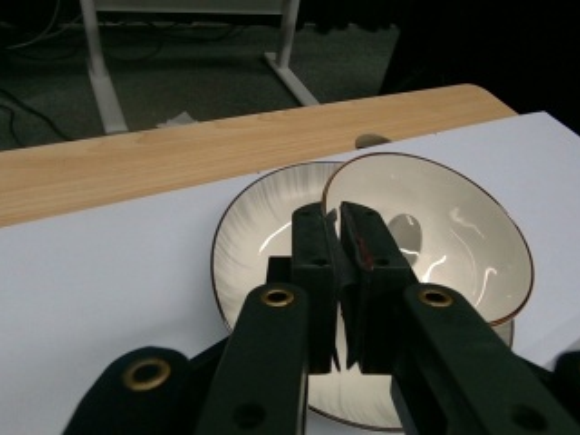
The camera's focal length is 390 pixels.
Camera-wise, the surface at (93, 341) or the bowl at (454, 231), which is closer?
the surface at (93, 341)
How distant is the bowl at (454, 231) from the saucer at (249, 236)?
~12.8 cm
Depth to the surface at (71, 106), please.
~136.5 cm
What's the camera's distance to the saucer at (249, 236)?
~25.1 cm
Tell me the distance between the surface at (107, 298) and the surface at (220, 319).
~6.5 cm
